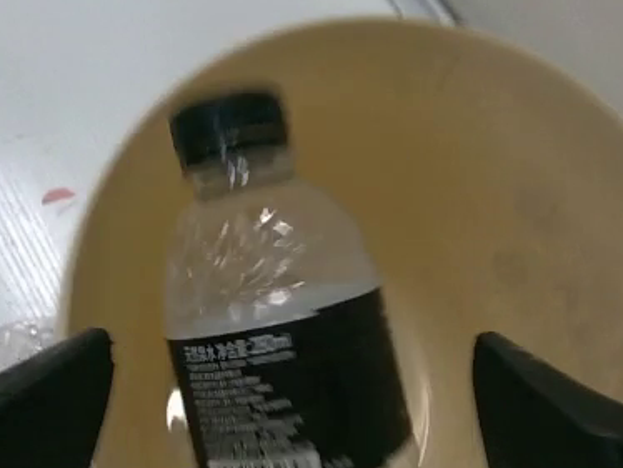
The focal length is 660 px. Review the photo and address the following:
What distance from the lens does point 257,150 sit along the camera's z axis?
7.17 inches

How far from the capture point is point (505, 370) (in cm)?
12.3

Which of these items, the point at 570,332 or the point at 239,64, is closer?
the point at 239,64

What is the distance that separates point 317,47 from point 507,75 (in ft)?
0.251

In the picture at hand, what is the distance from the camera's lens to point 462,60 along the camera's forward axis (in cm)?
25.8

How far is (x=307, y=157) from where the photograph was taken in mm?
289

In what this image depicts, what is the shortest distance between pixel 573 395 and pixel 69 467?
0.094 metres

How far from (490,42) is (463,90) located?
2.4 centimetres

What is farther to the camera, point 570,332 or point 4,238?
point 4,238

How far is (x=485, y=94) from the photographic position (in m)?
0.268

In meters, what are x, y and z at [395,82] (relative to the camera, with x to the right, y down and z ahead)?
(0.034, -0.061, 0.266)

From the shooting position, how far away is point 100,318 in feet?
0.694

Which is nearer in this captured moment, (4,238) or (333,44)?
(333,44)

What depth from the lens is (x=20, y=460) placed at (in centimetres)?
10.5

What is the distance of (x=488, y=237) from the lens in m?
0.329

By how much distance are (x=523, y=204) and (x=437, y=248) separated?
0.192 feet

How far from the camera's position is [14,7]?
0.493 metres

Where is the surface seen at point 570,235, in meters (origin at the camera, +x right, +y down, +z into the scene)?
(0.118, 0.001, 0.296)

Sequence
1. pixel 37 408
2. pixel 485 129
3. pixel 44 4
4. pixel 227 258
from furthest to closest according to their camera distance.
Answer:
pixel 44 4 > pixel 485 129 > pixel 227 258 > pixel 37 408

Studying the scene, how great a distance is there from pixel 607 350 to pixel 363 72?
166 millimetres

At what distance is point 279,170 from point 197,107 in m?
0.028

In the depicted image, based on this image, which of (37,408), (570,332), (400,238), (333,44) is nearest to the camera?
(37,408)

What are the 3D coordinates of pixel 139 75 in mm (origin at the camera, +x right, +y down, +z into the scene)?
(-129, -118, 494)
